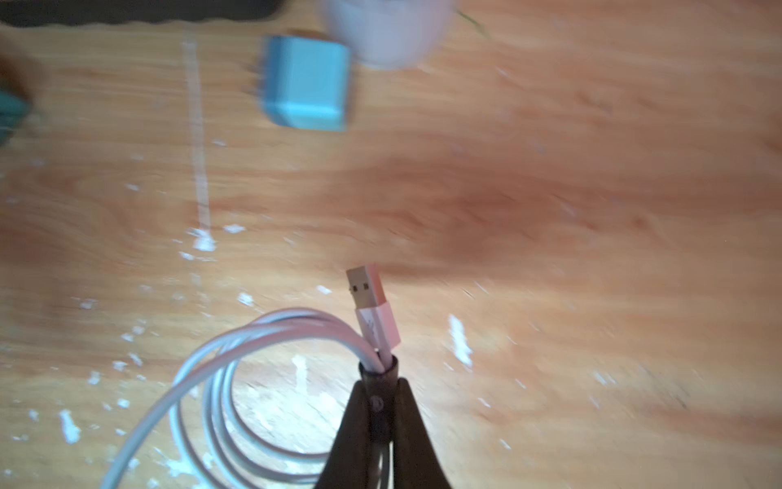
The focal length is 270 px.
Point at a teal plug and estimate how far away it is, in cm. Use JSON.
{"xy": [308, 65], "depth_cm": 15.1}
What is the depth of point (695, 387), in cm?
17.3
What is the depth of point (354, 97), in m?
0.177
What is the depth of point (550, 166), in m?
0.176
